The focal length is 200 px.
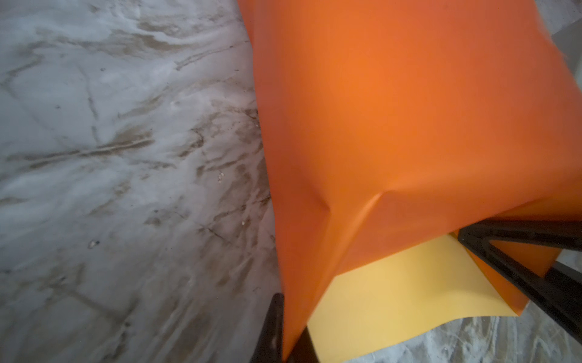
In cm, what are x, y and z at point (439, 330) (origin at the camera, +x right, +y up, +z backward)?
(9.9, -8.6, -13.2)

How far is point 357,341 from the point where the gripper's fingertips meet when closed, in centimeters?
5.1

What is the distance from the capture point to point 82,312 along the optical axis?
3.45 inches

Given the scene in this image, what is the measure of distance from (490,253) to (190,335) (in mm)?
161

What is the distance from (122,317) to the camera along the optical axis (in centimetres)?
9.1

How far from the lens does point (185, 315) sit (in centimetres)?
9.7

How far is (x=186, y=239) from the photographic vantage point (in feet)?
0.344

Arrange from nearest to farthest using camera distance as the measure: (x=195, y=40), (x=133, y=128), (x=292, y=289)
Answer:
(x=292, y=289), (x=133, y=128), (x=195, y=40)

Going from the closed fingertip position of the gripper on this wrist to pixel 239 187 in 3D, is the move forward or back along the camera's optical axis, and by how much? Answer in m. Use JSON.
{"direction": "forward", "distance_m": 0.023}

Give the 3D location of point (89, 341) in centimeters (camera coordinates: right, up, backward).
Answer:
(-8.4, -6.0, -8.6)

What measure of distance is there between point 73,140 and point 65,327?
8.0 centimetres

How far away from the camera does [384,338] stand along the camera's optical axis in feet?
0.386

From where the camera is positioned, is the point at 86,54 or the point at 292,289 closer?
the point at 292,289

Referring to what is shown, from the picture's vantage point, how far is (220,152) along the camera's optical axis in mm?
120

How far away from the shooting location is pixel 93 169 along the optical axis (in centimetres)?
10.1

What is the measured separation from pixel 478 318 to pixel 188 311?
19.2 centimetres

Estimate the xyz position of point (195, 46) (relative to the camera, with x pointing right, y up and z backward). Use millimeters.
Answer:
(-60, 87, -132)

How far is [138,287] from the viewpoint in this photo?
0.095m

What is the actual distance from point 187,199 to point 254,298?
2.39 inches

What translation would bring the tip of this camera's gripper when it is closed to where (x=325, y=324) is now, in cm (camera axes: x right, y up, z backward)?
(2.0, -1.8, -1.5)

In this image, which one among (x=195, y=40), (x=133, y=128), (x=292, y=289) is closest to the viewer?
(x=292, y=289)

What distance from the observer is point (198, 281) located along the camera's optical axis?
4.01 inches

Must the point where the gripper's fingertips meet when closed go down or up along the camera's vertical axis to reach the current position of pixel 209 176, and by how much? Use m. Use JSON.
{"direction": "up", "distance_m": 0.057}

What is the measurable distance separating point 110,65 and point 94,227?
0.085m

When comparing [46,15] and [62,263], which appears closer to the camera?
[62,263]

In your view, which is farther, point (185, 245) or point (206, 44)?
point (206, 44)

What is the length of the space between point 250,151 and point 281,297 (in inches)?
3.08
